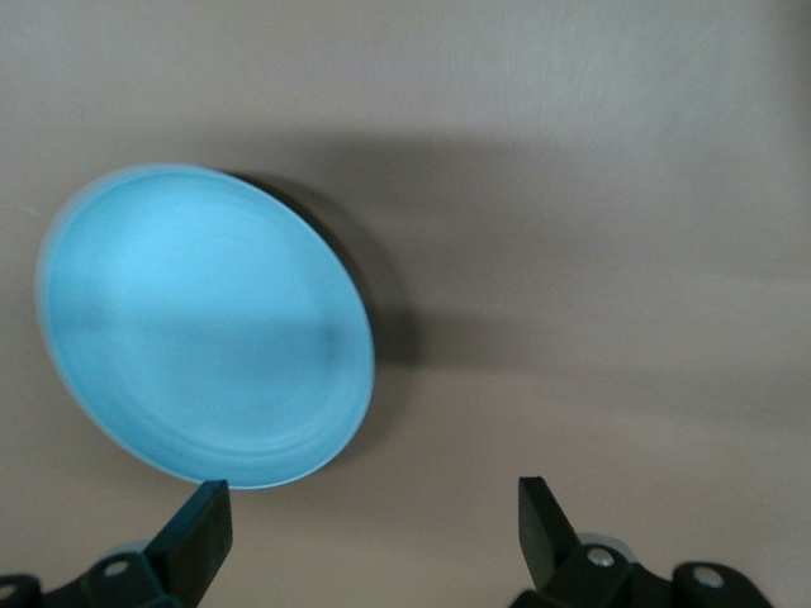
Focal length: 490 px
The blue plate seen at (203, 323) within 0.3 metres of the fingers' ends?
yes

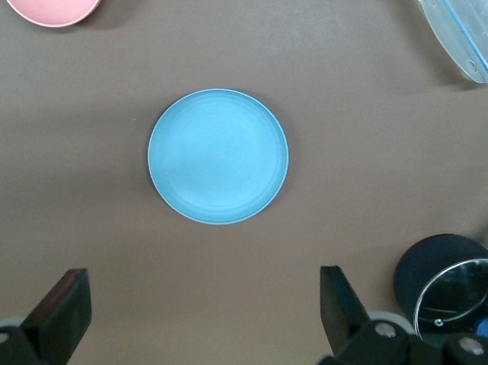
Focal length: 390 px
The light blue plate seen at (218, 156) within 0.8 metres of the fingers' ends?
yes

